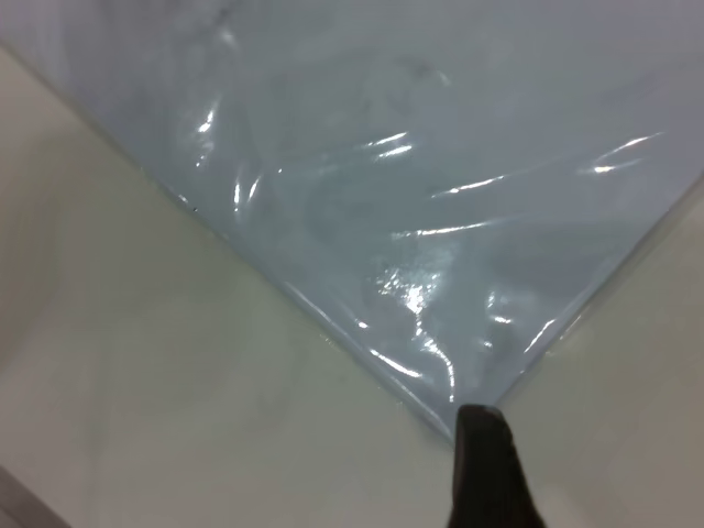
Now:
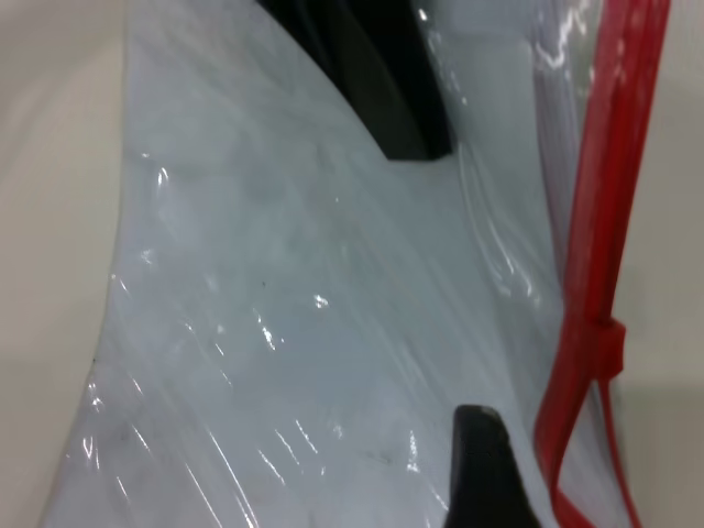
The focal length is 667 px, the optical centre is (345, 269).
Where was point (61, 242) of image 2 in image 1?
out of view
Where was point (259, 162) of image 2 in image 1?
out of view
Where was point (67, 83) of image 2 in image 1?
out of view
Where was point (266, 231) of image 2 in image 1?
out of view
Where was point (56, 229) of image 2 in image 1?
out of view
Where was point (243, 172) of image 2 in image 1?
out of view
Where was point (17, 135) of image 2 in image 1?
out of view
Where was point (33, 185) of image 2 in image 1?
out of view
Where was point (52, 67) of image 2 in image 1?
out of view
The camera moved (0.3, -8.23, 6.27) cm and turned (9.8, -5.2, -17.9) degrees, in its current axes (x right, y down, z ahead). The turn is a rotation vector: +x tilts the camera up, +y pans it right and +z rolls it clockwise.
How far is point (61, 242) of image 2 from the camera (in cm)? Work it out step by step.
Match in image 1: out of view, so can't triangulate
Depth by eye ≈ 31.8 cm
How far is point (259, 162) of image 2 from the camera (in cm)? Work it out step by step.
Match in image 1: out of view, so can't triangulate
Depth by eye ≈ 30.2 cm
